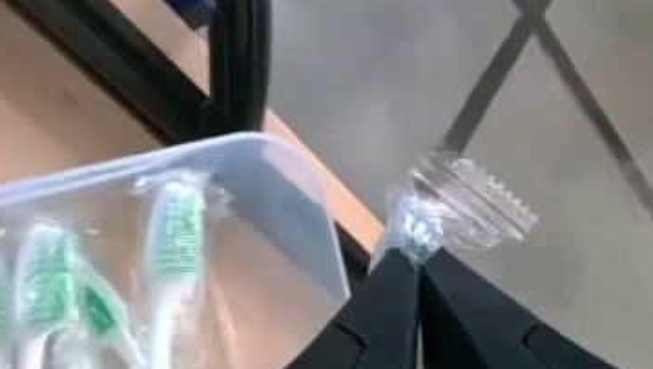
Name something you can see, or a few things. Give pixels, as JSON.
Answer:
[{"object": "wrapper scrap", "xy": [462, 214]}]

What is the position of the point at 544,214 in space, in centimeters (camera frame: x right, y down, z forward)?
(65.6, 9.0, 173.3)

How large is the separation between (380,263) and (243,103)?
0.125 meters

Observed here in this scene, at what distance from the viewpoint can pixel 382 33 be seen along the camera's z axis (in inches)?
55.45

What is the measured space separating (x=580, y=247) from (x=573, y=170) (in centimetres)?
24.6

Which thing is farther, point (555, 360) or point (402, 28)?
point (402, 28)

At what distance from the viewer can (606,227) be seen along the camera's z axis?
1.919m

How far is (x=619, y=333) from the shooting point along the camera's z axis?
192.8 centimetres

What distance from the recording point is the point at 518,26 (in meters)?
1.704

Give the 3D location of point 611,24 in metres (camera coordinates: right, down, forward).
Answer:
(1.015, -0.568, 2.008)

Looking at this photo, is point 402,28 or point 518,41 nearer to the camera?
point 402,28

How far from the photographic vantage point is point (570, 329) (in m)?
1.783

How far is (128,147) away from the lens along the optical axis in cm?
21.9

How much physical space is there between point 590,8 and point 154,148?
2.045m

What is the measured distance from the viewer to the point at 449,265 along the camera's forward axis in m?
0.094

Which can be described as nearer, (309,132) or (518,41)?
(309,132)

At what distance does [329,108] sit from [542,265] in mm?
856

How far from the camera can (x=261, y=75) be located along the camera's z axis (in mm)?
207
